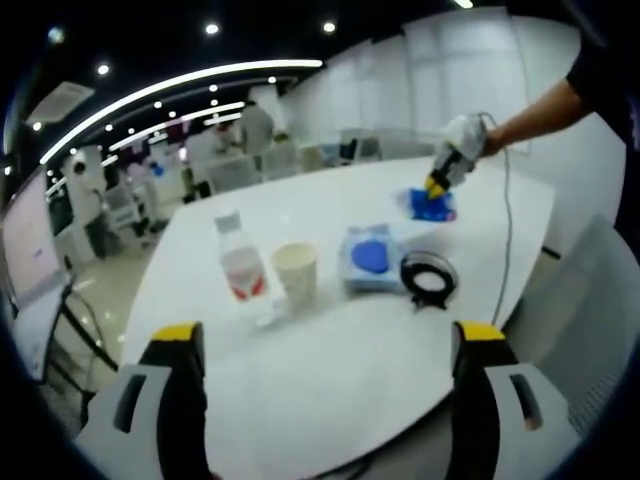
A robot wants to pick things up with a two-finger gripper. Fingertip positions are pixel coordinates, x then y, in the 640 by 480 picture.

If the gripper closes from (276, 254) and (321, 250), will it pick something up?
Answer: No

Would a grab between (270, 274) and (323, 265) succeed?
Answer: Yes

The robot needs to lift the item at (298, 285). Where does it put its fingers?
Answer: [[269, 276], [324, 265]]

